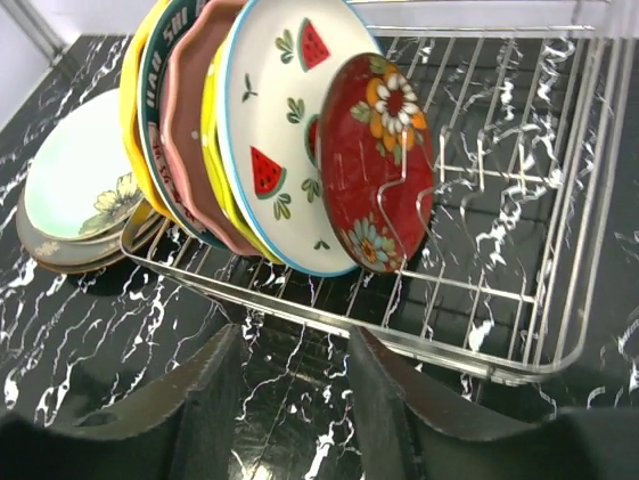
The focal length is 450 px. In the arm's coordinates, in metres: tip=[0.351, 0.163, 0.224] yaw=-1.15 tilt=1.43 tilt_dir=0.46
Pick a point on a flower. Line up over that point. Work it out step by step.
Flower: at (390, 94)
Spot straight below the gripper: (375, 451)
Gap right in the picture: about 0.050 m
Gap up in the picture: about 0.242 m
Picture right, in the arm's axes = (cos(yaw), sin(yaw)) = (cos(-1.15), sin(-1.15)) = (0.408, -0.913)
Picture up, in the arm's axes = (-sin(yaw), cos(yaw)) = (0.913, 0.408)
Move = gap right * picture right + gap up * picture up = 0.050 * (0.408, -0.913) + 0.242 * (0.913, 0.408) = (0.241, 0.053) m
Target = tip + move = (0.351, 0.163) + (0.241, 0.053) = (0.592, 0.216) m
Distance to move = sqrt(0.241^2 + 0.053^2) = 0.247 m
Already lined up (within 0.02 m)? 0.247 >= 0.02, so no
